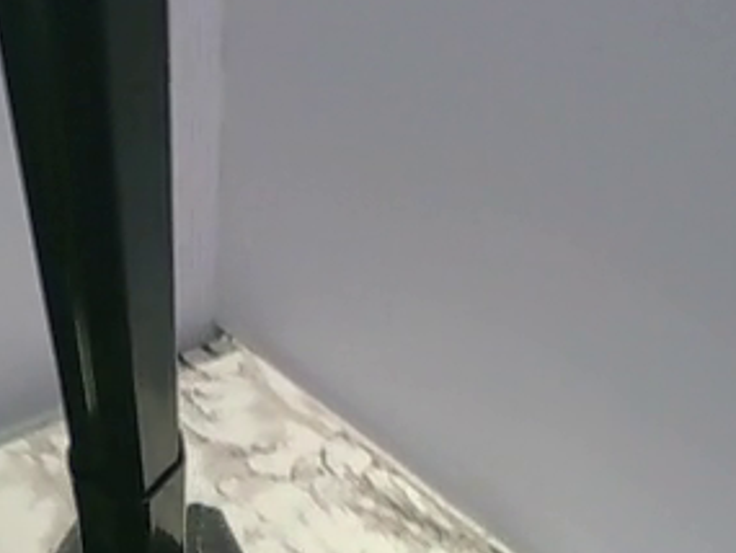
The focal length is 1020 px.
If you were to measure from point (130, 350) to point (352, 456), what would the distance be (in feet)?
2.557

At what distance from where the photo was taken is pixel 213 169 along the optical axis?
903 millimetres

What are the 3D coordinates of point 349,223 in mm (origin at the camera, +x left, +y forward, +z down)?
(16, 801, -40)

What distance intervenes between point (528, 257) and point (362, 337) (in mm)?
192

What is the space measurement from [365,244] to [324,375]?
149 millimetres

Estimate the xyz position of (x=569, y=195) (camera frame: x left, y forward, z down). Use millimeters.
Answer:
(-118, 644, -47)

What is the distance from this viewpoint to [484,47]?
0.658 meters

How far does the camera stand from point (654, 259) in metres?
0.613

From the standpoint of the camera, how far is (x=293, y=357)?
913 mm

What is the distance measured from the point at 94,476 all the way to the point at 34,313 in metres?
0.793

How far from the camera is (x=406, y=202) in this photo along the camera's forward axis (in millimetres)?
748

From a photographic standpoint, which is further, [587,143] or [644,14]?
[587,143]

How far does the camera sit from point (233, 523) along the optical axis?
0.749 metres

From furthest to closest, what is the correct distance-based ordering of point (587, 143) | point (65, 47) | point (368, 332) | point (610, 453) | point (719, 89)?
point (368, 332)
point (610, 453)
point (587, 143)
point (719, 89)
point (65, 47)

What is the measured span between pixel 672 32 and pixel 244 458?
44.6 cm

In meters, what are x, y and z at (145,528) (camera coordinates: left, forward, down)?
(0.018, 0.082, 0.021)

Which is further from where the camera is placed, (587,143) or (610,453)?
(610,453)

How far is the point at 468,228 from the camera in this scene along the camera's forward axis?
0.710 meters

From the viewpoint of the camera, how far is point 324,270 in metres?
0.843

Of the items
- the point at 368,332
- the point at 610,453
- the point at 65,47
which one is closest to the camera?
the point at 65,47

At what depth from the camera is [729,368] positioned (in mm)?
598

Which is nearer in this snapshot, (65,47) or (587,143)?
(65,47)

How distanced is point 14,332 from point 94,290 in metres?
0.807
